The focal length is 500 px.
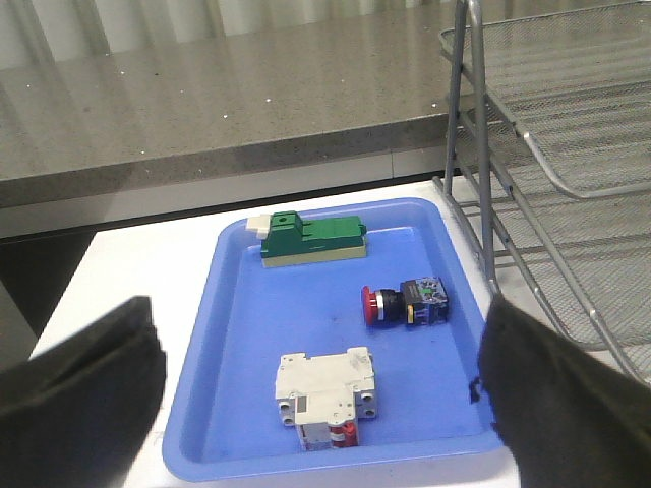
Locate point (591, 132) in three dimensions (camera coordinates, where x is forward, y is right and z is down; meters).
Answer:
(0.413, 0.218, -0.073)

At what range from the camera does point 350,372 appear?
38.7 centimetres

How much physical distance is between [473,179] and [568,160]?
0.494 feet

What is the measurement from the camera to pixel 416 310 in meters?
0.454

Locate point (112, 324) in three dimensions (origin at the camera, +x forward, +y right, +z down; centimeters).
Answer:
(8.6, -3.7, 1.8)

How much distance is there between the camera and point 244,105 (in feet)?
2.494

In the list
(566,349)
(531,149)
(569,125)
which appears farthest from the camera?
(569,125)

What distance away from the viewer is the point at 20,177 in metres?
0.647

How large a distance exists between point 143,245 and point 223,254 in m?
0.152

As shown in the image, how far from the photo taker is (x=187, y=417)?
0.388 metres

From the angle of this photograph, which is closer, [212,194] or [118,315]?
[118,315]

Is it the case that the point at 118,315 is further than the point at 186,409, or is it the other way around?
the point at 186,409

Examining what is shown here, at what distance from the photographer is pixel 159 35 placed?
3.824ft

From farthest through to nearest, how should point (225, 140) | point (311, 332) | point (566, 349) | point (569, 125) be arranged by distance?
point (225, 140) → point (311, 332) → point (569, 125) → point (566, 349)

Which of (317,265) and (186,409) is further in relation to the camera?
(317,265)

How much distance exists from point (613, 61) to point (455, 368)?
36.8cm

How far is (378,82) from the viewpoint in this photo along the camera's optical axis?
29.91 inches

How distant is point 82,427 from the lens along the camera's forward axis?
0.251ft

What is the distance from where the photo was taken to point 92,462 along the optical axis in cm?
8.0

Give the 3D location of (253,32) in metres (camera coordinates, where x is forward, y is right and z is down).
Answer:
(1.165, -0.168, -0.440)

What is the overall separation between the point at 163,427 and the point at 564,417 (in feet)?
1.303

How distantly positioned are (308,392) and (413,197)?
29.5 cm

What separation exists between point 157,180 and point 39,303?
0.303 metres
